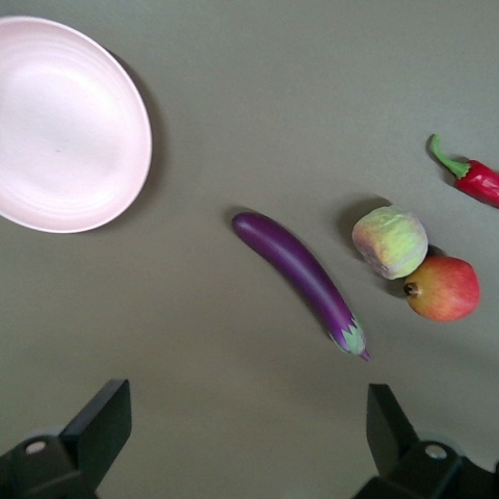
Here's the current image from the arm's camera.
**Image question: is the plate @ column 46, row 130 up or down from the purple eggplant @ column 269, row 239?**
up

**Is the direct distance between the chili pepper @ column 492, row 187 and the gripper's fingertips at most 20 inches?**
yep

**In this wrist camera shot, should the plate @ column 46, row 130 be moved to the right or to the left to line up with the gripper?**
right

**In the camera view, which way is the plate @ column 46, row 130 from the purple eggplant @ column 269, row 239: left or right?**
left

